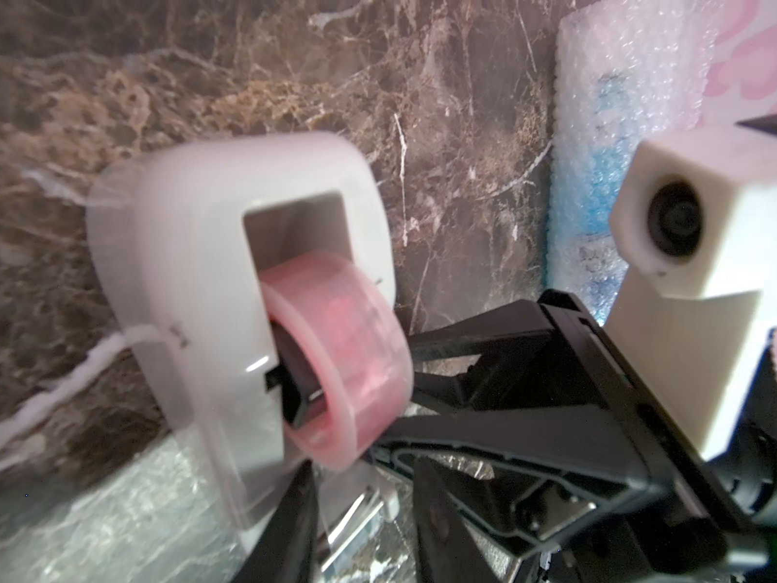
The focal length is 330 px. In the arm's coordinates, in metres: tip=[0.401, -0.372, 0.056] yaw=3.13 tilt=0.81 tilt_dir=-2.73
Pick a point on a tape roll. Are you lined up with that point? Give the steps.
Tape roll: pixel (325, 302)
Spot straight below the gripper: (287, 417)
Gap right in the image ≈ -0.021 m, after correcting for the viewing angle (in raw pixels, the point is right of the landing spot)
Gap up in the image ≈ 0.053 m
Image right, in the arm's axes = (cos(yaw), sin(yaw)) = (cos(3.13), sin(3.13)) = (-1.000, 0.012)
Image up, in the arm's axes = (-sin(yaw), cos(yaw)) = (-0.012, -1.000)
Move = gap right × image right + gap up × image up = -0.021 × (-1.000, 0.012) + 0.053 × (-0.012, -1.000) = (0.020, -0.053) m
Target = tip + move = (0.401, -0.372) + (0.020, -0.053) = (0.421, -0.425) m
Distance to move = √(0.020² + (-0.053)²) = 0.057 m
Lined up (within 0.02 m)? 0.057 ≥ 0.02, so no
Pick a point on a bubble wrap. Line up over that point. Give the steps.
Bubble wrap: pixel (633, 47)
Spot straight below the gripper: (287, 417)
Gap right in the image ≈ 0.239 m
Gap up in the image ≈ 0.180 m
Image right, in the arm's axes = (cos(yaw), sin(yaw)) = (cos(3.13), sin(3.13)) = (-1.000, 0.012)
Image up, in the arm's axes = (-sin(yaw), cos(yaw)) = (-0.012, -1.000)
Move = gap right × image right + gap up × image up = 0.239 × (-1.000, 0.012) + 0.180 × (-0.012, -1.000) = (-0.241, -0.177) m
Target = tip + move = (0.401, -0.372) + (-0.241, -0.177) = (0.160, -0.549) m
Distance to move = √((-0.241)² + (-0.177)²) = 0.299 m
Lined up already (within 0.02 m)? 0.299 ≥ 0.02, so no
